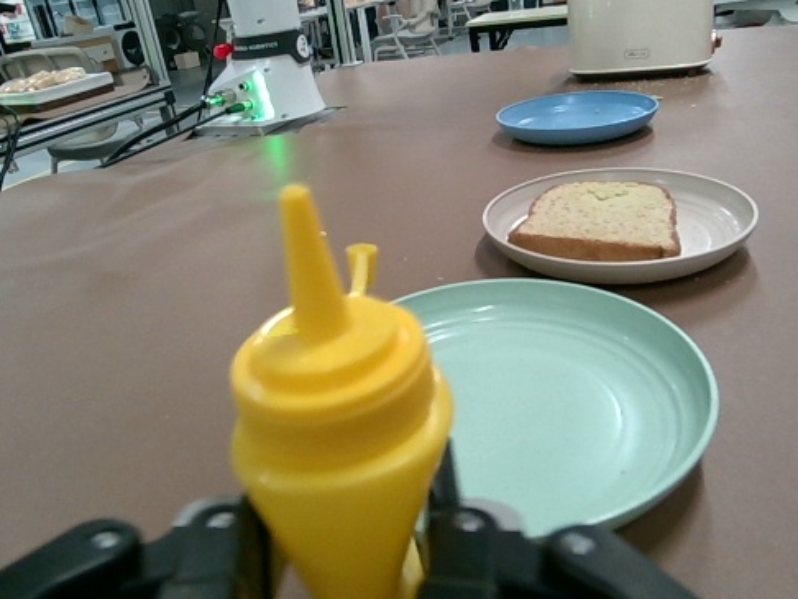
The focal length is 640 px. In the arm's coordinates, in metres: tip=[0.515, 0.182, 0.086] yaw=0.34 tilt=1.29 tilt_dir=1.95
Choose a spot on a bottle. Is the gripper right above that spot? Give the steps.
Bottle: at (340, 435)
Going straight down, the gripper lands: below the image
Gap right in the image ~ 0.006 m
Gap up in the image ~ -0.045 m (as if seen from straight overhead; perspective puts the point's pixel above the landing spot)
Image right, in the arm's axes = (cos(yaw), sin(yaw)) = (cos(0.34), sin(0.34)) = (0.943, 0.333)
Image up, in the arm's axes = (-sin(yaw), cos(yaw)) = (-0.333, 0.943)
Move = gap right * image right + gap up * image up = 0.006 * (0.943, 0.333) + (-0.045) * (-0.333, 0.943) = (0.021, -0.040) m
Goal = tip + move = (0.515, 0.182) + (0.021, -0.040) = (0.536, 0.142) m
Length of the move = sqrt(0.021**2 + (-0.040)**2) = 0.045 m
Lined up (within 0.02 m)? 0.045 >= 0.02, so no
